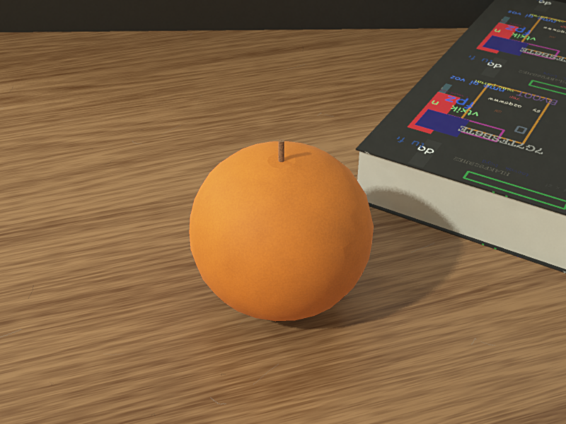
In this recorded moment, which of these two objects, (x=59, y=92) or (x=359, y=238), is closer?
(x=359, y=238)

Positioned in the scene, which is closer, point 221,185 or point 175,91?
point 221,185

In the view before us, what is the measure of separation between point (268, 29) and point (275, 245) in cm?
33.4

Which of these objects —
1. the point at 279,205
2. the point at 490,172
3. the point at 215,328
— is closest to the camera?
the point at 279,205

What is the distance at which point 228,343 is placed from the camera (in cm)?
36.4

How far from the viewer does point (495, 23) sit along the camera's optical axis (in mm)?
552

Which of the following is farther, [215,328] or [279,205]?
[215,328]

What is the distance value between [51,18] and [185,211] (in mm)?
256

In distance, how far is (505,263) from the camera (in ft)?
1.338

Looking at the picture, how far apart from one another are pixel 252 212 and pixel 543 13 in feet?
1.107

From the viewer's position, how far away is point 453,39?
2.001ft

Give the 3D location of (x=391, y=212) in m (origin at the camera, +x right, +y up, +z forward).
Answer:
(0.059, 0.000, 0.439)

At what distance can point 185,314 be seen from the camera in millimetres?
378

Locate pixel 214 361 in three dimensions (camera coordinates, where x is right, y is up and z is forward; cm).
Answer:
(-3.0, -6.6, 35.5)

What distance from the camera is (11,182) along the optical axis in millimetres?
462

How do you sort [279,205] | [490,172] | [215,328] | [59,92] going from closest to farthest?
[279,205]
[215,328]
[490,172]
[59,92]

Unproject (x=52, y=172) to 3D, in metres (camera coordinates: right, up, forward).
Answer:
(-0.134, 0.023, 0.469)

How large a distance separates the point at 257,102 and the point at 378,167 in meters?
0.134

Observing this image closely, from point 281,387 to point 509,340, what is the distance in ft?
0.352

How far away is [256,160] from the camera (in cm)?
34.5

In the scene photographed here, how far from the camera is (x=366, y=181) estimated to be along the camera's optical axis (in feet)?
1.440

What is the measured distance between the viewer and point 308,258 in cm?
32.9

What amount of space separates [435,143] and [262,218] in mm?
143
